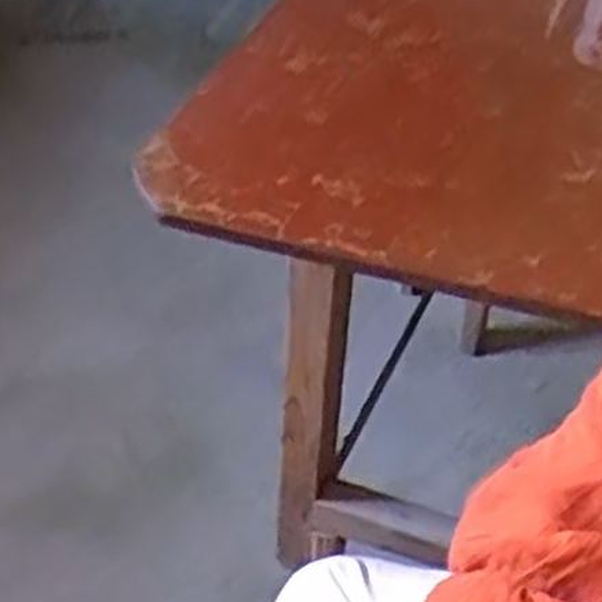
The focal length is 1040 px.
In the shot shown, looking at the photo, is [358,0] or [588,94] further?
[358,0]

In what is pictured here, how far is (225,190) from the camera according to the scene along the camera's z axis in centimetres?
62.1

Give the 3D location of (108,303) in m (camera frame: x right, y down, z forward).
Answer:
(-0.258, 0.006, 1.391)

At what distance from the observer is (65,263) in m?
1.345

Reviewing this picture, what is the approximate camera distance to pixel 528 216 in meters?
0.617

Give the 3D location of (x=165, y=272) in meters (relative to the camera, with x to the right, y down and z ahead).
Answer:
(-0.190, -0.038, 1.474)

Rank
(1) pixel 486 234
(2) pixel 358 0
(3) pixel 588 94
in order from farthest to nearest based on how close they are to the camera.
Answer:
(2) pixel 358 0, (3) pixel 588 94, (1) pixel 486 234

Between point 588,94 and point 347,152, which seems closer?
point 347,152

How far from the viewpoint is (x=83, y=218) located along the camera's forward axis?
1411mm

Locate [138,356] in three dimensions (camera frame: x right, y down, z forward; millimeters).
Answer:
(-224, 77, 1421)

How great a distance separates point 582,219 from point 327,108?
0.186 meters

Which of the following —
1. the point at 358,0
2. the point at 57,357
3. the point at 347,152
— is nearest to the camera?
the point at 347,152

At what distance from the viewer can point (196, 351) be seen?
1.468 meters

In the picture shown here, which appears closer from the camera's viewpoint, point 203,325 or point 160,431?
point 160,431

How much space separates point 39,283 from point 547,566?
1.029 m

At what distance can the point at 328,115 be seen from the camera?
0.697 meters

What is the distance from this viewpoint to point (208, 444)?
4.307 ft

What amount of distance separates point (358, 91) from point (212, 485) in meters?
0.659

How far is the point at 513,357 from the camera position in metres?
1.454

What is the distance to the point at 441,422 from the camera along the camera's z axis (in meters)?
1.355

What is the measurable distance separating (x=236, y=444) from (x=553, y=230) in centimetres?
77.7

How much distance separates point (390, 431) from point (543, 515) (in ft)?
3.081

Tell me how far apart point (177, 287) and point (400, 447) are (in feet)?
1.308
